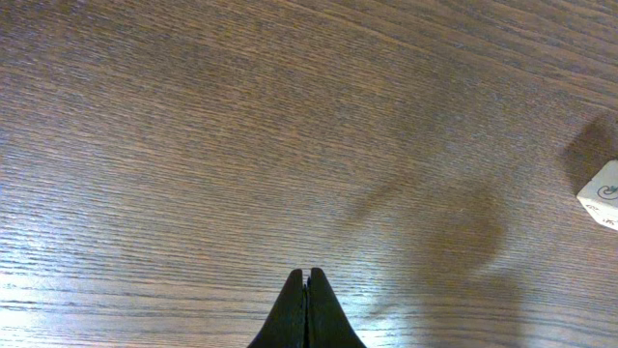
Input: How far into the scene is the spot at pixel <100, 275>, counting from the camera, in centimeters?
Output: 15.0
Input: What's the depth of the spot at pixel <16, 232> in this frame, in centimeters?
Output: 13.9
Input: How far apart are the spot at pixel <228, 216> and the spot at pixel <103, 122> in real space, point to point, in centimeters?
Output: 6.8
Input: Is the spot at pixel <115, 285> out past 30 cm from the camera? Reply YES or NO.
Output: NO.
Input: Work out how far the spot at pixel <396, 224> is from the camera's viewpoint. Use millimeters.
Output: 170
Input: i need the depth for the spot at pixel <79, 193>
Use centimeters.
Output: 13.9
